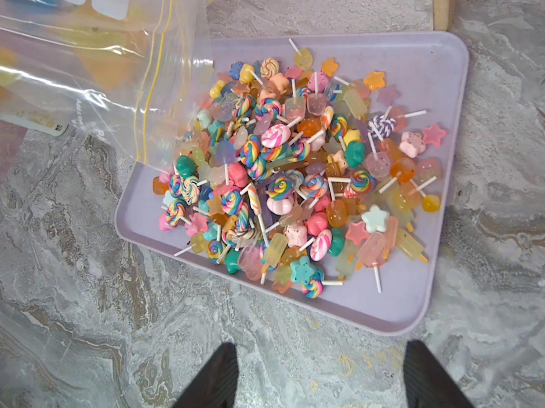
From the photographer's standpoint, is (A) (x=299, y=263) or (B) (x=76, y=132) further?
(B) (x=76, y=132)

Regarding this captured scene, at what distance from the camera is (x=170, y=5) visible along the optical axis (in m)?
0.219

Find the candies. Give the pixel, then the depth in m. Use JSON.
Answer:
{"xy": [295, 172], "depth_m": 0.291}

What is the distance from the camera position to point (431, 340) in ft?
0.758

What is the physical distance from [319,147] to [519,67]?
0.194 m

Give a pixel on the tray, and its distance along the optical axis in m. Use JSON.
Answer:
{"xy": [389, 300], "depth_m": 0.250}

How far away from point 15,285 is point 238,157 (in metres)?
0.418

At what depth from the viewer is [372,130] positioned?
10.97 inches

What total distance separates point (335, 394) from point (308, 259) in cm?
10.5

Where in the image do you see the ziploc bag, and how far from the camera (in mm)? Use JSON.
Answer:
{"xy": [45, 36], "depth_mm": 202}

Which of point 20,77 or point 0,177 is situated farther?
point 0,177

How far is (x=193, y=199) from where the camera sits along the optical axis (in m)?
0.347

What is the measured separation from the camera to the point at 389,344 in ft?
0.805

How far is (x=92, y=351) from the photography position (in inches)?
15.84

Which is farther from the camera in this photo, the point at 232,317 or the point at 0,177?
the point at 0,177

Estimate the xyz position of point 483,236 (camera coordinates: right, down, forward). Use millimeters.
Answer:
(172, 25, 228)

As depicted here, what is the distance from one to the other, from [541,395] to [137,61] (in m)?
0.346

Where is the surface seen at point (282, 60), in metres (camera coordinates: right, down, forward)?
(0.015, -0.165, 0.369)

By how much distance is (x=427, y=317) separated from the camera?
9.29 inches

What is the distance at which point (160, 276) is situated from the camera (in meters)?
0.383
